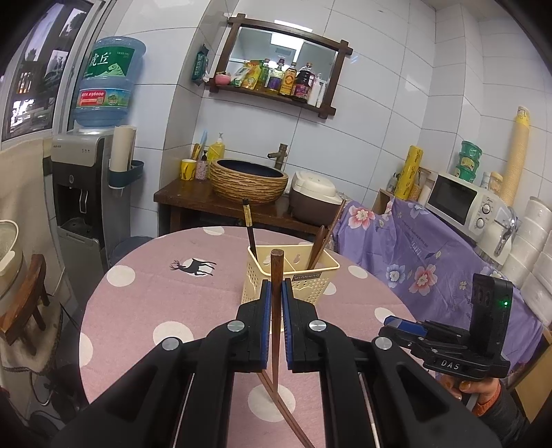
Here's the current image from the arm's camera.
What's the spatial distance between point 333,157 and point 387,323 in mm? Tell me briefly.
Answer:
Best guess: 1208 millimeters.
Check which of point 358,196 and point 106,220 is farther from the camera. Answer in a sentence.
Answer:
I think point 358,196.
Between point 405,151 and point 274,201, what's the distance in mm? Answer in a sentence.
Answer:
It comes to 1049 millimeters.
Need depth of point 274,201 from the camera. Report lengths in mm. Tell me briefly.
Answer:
Maybe 1080 millimeters.
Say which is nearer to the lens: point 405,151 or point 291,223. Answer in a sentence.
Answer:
Point 291,223 sits closer.
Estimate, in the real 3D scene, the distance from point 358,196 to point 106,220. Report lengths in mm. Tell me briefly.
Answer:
Just about 1482 millimeters.
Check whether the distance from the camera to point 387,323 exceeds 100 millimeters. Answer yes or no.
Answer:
Yes.
